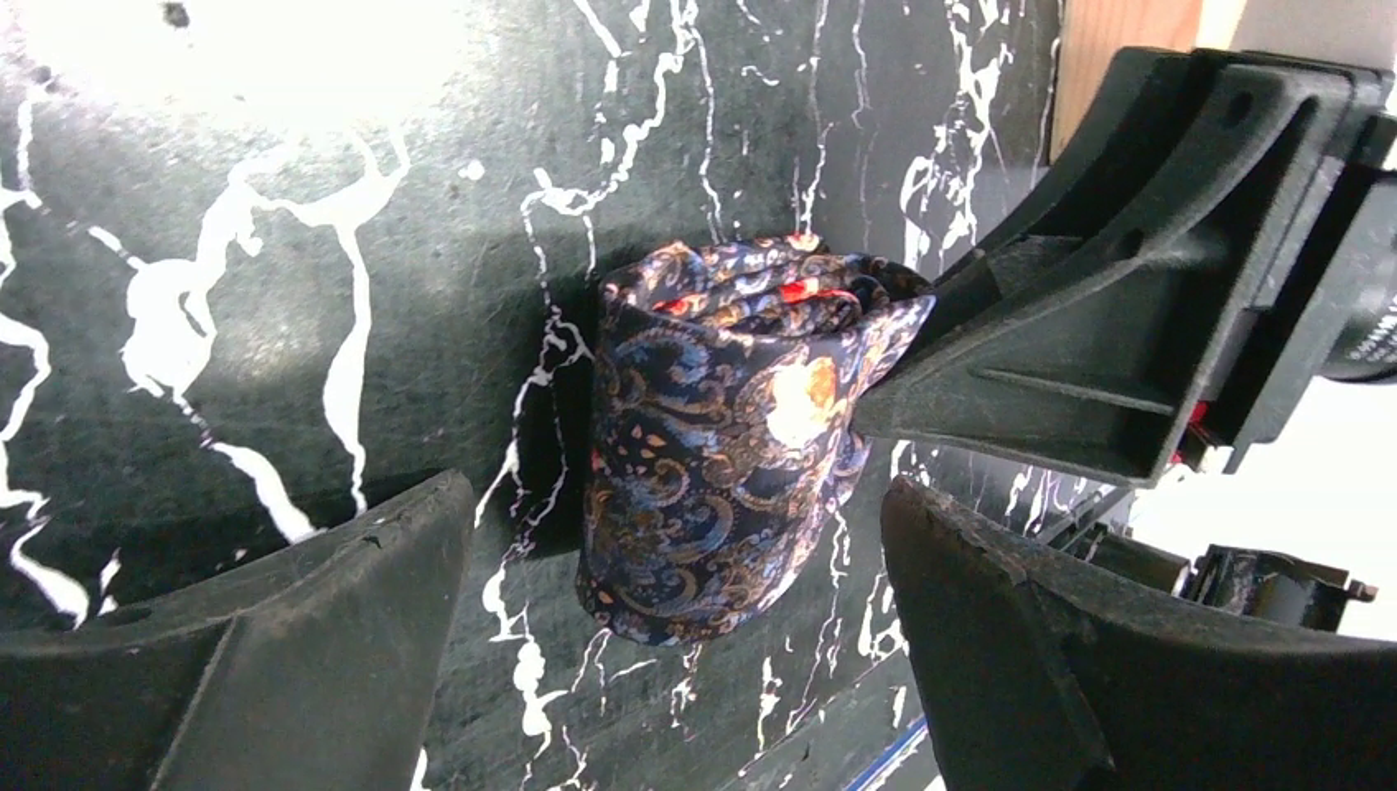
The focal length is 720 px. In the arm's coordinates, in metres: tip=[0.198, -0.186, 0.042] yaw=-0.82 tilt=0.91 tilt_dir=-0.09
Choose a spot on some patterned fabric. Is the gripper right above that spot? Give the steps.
Patterned fabric: at (730, 386)
Going straight down, the gripper lands at: (674, 486)
Error right in the image ≈ 0.001 m
Error up in the image ≈ 0.025 m
Image right, in the arm's axes = (cos(yaw), sin(yaw)) = (cos(-0.82), sin(-0.82)) = (0.682, -0.731)
Image up, in the arm's axes = (-sin(yaw), cos(yaw)) = (0.731, 0.682)
Move = error right × image right + error up × image up = 0.001 × (0.682, -0.731) + 0.025 × (0.731, 0.682) = (0.019, 0.016) m
Target = tip + move = (0.198, -0.186) + (0.019, 0.016) = (0.217, -0.170) m
Length of the move = √(0.019² + 0.016²) = 0.025 m
Lined up (within 0.02 m)? 0.025 ≥ 0.02, so no
